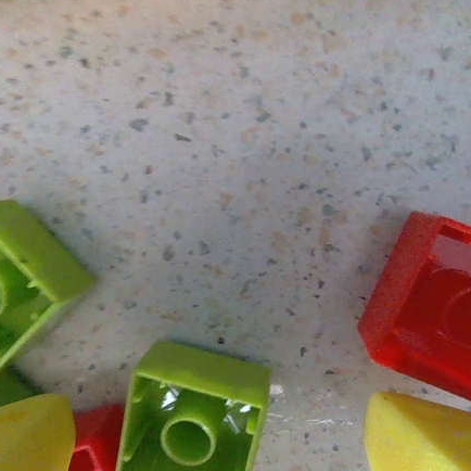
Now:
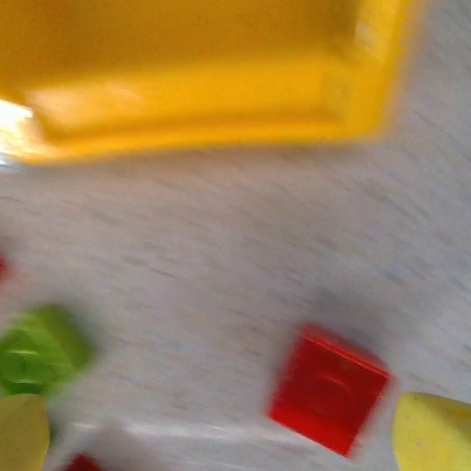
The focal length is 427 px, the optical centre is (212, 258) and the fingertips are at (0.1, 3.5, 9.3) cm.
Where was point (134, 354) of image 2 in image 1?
[145, 270]
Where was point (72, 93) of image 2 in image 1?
out of view
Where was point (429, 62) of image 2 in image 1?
out of view
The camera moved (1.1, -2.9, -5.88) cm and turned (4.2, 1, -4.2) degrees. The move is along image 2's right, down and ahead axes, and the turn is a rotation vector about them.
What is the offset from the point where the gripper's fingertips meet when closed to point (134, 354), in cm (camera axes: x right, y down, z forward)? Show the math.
In image 1: (145, 270)
Lens distortion: small
With the camera's turn undone = (145, 270) rotated by (-4.2, -1, 4.2) degrees = (135, 296)
Shift in y = 296 - 354 = -58 px
Pixels from centre = 296 - 258 = 38 px
Depth = (focal length * move down - pixels from centre * move ahead) / shift = (427 * (-2.9) - 38 * (-5.88)) / (-58) = (-1238.3 - (-223.44)) / (-58) = -1014.86 / (-58) = 17.5 cm
Right of the camera = (x - centre x) * depth / focal length = (134 - 212) * 17.5 / 427 = -3.2 cm
Down from the camera = (y - centre y) * depth / focal length = (354 - 258) * 17.5 / 427 = 3.9 cm
From the fingertips = (right, down, depth) - fingertips = (-3.2, 3.9, 17.5) - (0.1, 3.5, 9.3) = (-3.3, 0.4, 8.2) cm
If I closed now, would that point be between the fingertips? no
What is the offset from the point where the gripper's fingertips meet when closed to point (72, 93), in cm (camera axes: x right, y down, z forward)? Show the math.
In image 1: out of view, so can't triangulate
Depth by eye: about 12.1 cm
Right of the camera = (x - centre x) * depth / focal length = (72 - 212) * 12.1 / 427 = -4.0 cm
Down from the camera = (y - centre y) * depth / focal length = (93 - 258) * 12.1 / 427 = -4.7 cm
From the fingertips = (right, down, depth) - fingertips = (-4.0, -4.7, 12.1) - (0.1, 3.5, 9.3) = (-4.1, -8.2, 2.8) cm
If I closed now, would that point be between the fingertips? no
